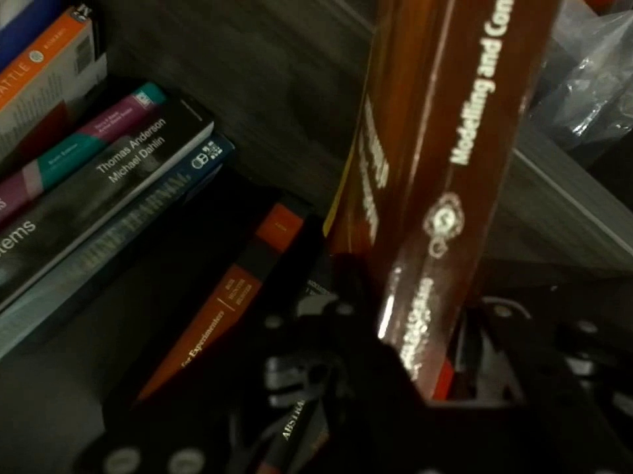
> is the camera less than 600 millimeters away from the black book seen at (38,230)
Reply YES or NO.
YES
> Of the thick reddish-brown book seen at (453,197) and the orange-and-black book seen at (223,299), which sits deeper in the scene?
The orange-and-black book
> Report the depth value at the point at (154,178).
353 millimeters
